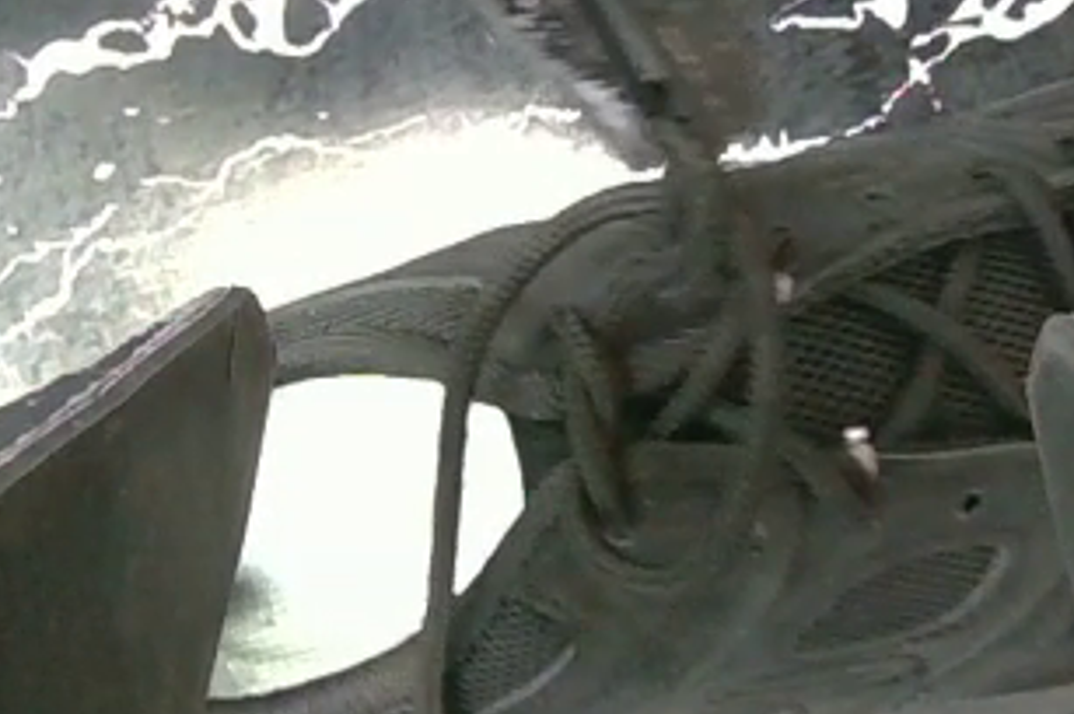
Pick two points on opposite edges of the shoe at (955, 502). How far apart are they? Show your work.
Physical size ≈ 9.0 cm
Edges: (827, 147), (1025, 694)
Size in pixels = √((1025 - 827)² + (694 - 147)²) = 582 px
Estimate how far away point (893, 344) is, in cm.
17.9
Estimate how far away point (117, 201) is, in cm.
31.7
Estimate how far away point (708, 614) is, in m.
0.17
